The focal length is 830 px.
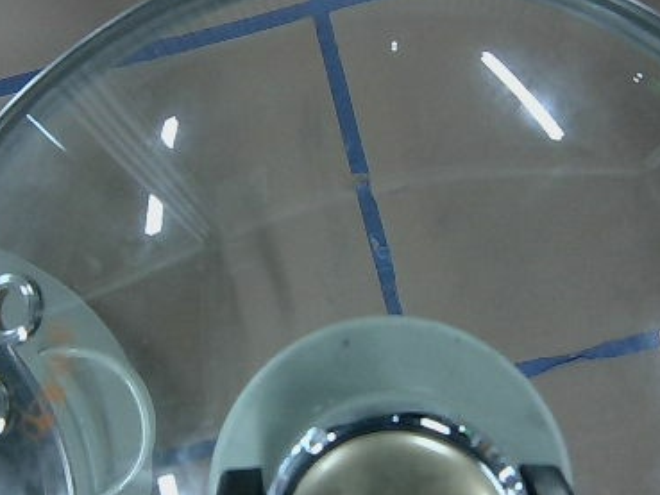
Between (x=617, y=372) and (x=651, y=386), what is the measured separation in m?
0.019

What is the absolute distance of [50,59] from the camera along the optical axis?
0.490 meters

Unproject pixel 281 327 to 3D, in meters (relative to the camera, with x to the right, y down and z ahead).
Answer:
(-0.027, 0.045, 0.470)

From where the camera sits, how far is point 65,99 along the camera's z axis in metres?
0.211

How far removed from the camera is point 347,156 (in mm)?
477

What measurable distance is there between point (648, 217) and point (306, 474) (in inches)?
13.91

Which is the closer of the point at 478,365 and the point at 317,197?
the point at 478,365

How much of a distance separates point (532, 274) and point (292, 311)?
13.8 cm

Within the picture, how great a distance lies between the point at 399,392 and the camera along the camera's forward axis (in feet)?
0.539

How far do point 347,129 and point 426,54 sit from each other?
0.200ft

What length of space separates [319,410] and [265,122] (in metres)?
0.319

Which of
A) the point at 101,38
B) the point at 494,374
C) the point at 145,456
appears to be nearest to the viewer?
the point at 494,374

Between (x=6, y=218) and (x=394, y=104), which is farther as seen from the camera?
(x=394, y=104)

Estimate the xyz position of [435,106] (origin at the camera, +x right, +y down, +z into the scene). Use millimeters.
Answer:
(60, -81, 472)

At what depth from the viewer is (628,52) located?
8.15 inches

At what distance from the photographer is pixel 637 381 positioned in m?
0.469

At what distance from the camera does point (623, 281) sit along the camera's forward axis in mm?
461

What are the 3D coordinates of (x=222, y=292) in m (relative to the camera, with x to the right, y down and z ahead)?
(-0.059, 0.025, 0.460)

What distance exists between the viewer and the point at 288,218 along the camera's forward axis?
0.477m

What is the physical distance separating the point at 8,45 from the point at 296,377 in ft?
1.316

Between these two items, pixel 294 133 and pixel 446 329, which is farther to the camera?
pixel 294 133

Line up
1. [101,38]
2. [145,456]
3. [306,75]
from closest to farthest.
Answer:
[101,38]
[145,456]
[306,75]

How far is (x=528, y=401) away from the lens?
0.533 ft
